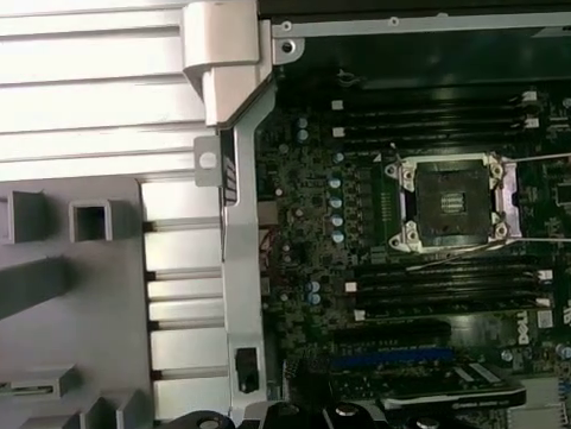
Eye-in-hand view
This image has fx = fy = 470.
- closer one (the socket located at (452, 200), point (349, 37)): point (349, 37)
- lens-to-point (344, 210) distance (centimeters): 36.3
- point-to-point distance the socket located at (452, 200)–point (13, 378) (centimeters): 37.1
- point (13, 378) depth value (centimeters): 37.0
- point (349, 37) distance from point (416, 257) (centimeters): 20.1
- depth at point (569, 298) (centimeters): 37.2
